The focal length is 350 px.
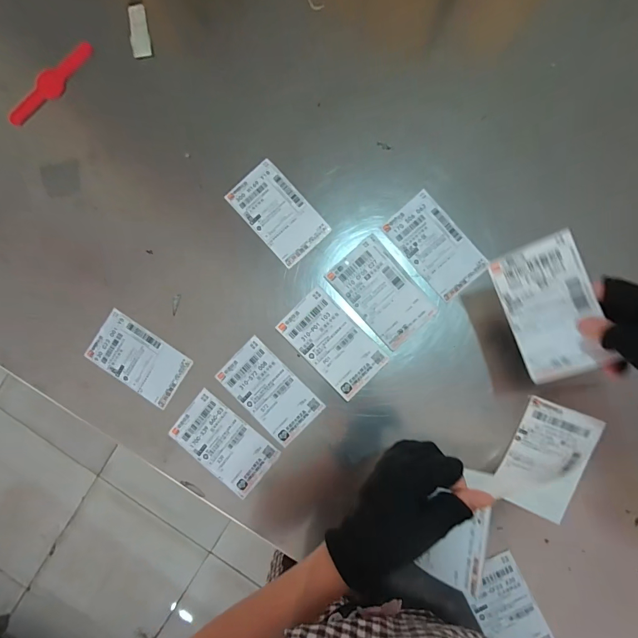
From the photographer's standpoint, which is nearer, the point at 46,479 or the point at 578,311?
the point at 578,311

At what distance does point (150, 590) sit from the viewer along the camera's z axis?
118.4 centimetres

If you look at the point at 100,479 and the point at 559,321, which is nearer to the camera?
the point at 559,321

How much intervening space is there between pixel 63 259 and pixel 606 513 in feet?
2.497

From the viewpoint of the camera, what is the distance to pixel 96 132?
0.516 meters

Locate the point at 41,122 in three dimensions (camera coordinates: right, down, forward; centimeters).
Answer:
(-37.0, -25.8, 51.8)

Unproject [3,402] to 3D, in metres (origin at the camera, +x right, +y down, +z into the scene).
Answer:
(-1.130, 0.315, 1.285)

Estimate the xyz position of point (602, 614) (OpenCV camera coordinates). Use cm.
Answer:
(34.5, 36.0, 38.6)

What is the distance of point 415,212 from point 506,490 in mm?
356

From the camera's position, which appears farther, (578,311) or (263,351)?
(263,351)

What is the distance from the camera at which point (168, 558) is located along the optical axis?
1207 mm

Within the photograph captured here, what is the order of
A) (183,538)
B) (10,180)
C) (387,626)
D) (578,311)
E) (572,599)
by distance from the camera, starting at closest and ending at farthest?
(387,626) < (578,311) < (572,599) < (10,180) < (183,538)

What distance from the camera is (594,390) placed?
42.0 centimetres

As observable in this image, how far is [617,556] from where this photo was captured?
1.293 ft

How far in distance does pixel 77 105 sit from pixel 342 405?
577 mm

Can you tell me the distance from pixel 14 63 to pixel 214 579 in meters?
1.399

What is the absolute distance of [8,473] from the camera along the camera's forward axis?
1.241 m

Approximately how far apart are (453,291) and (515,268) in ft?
0.315

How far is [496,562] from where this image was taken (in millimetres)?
404

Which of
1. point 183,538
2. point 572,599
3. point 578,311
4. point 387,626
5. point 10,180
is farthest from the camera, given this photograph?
point 183,538

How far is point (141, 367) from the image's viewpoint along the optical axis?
46.7 centimetres

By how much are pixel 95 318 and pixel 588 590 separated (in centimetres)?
70.7

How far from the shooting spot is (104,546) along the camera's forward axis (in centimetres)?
120.2
